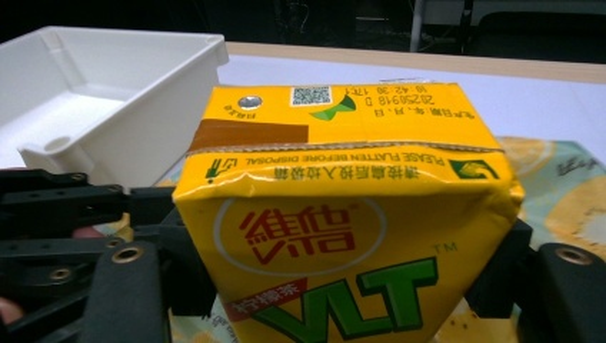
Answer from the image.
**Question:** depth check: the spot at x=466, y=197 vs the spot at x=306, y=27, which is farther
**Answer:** The spot at x=306, y=27

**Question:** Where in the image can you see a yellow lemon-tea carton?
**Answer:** x=343, y=215

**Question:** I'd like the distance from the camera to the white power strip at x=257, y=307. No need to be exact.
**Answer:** No white power strip visible

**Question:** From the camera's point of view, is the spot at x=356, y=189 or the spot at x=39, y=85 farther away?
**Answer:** The spot at x=39, y=85

